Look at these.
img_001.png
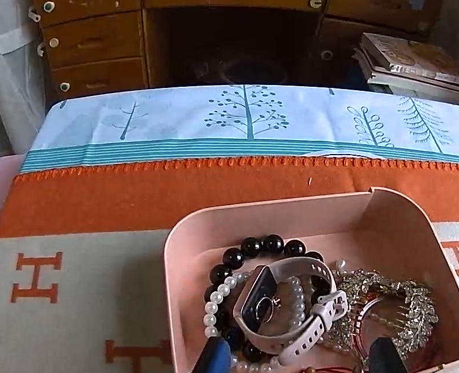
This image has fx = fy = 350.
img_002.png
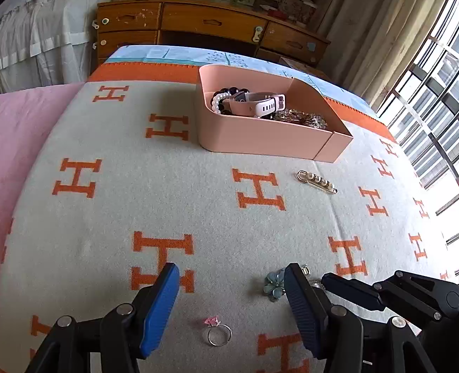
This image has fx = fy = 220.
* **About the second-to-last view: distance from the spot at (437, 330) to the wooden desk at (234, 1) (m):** 0.93
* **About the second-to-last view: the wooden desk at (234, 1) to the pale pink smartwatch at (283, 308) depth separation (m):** 0.67
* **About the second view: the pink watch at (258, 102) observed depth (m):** 0.21
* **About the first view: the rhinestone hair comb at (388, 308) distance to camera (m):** 0.21
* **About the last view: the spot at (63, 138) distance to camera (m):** 0.19
